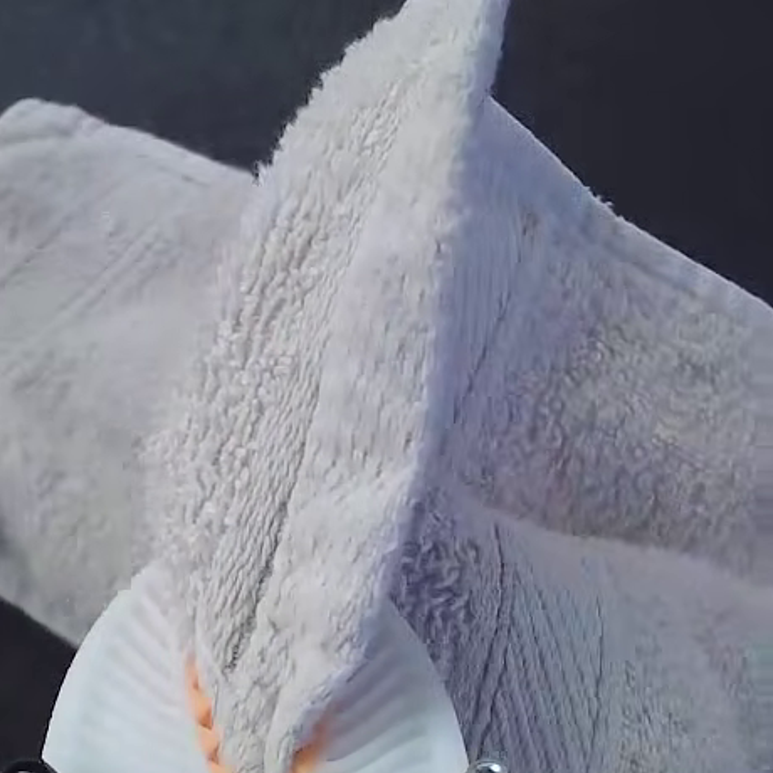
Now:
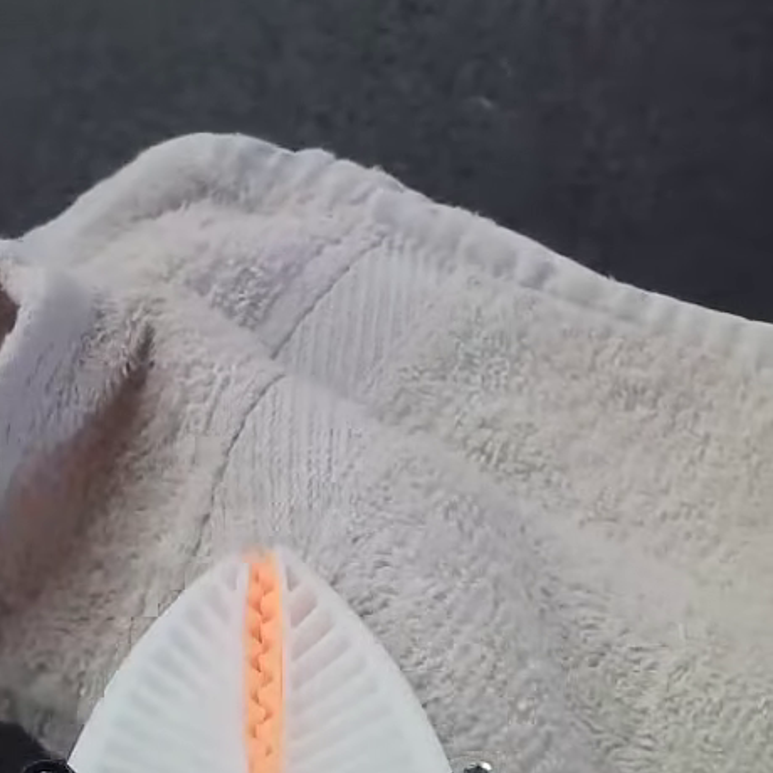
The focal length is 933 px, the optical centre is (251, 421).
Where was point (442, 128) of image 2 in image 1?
[132, 62]
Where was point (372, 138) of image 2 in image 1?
[81, 76]
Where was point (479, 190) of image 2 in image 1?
[153, 107]
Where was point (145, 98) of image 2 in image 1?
out of view
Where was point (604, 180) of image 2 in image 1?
[246, 88]
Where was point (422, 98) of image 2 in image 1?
[120, 40]
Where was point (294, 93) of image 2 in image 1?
[30, 46]
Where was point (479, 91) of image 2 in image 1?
[163, 30]
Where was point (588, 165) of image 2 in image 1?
[236, 78]
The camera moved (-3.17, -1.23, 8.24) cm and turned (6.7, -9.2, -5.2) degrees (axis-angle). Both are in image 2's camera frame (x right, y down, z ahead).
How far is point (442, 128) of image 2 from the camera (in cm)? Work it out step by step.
In image 1: (132, 62)
Lens distortion: too large to triangulate
Estimated depth ≈ 22.4 cm
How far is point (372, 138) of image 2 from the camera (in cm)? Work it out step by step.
In image 1: (81, 76)
Lens distortion: too large to triangulate
Estimated depth ≈ 23.1 cm
